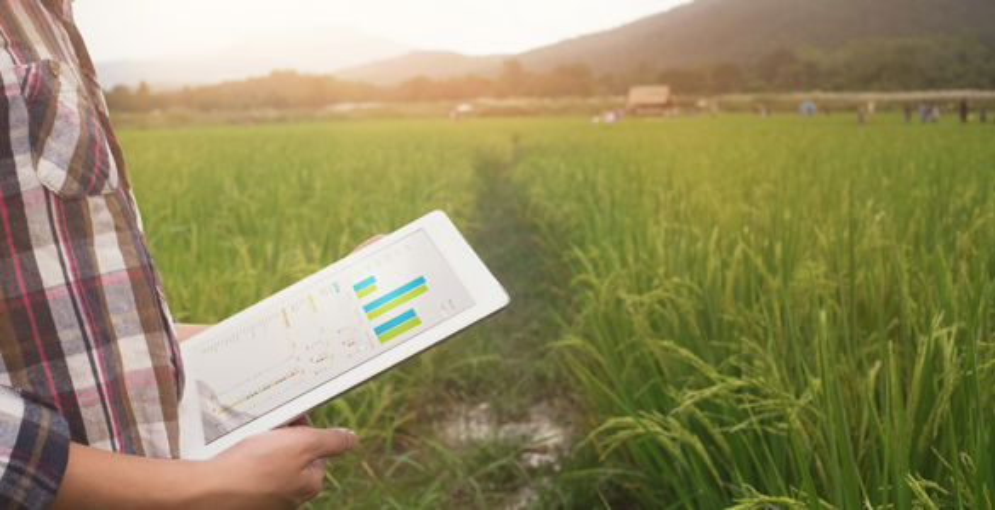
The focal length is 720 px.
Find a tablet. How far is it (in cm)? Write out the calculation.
Location: (330, 334)
Endpoints: (181, 415), (473, 255)
Apparent size = sqrt((473 - 181)**2 + (415 - 255)**2) = 333 px
Real size ~ 22.5 cm
Depth = focal length * real size / apparent size = 720 * 22.5 / 333 = 48.6 cm
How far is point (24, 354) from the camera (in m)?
0.36
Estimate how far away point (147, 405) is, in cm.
39.8
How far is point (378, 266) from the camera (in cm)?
50.9
